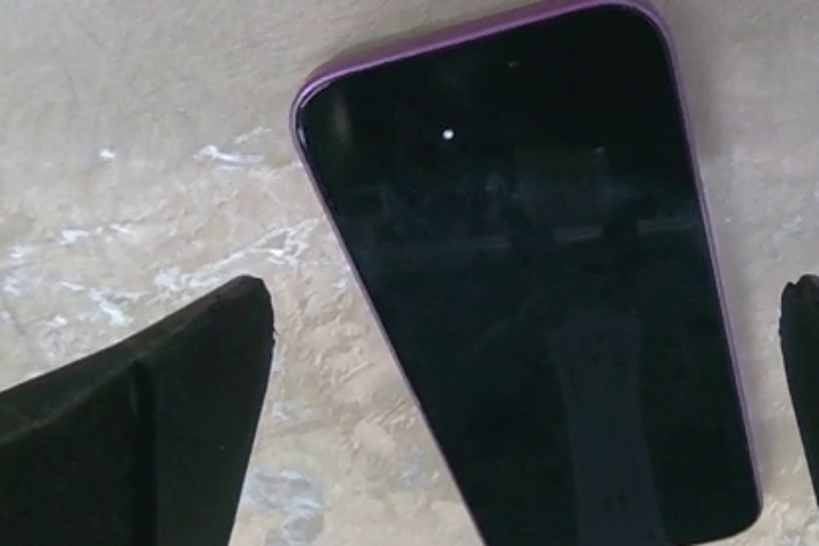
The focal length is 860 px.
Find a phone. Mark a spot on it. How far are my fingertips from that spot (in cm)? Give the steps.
Where the fingertips would meet: pixel (526, 291), depth ≈ 15.0 cm
Phone: pixel (492, 137), depth ≈ 16.0 cm
Forward = object depth - fingertip depth = 16.0 - 15.0 = 1.0 cm
Right of the fingertips ≈ -0.6 cm
Down from the fingertips ≈ -2.7 cm
Straight-line distance = √(forward² + right² + down²) = √(1.0² + (-0.6)² + (-2.7)²) = 2.9 cm
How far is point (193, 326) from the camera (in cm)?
11.6
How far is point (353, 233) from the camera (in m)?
0.17
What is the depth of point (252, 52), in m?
0.16
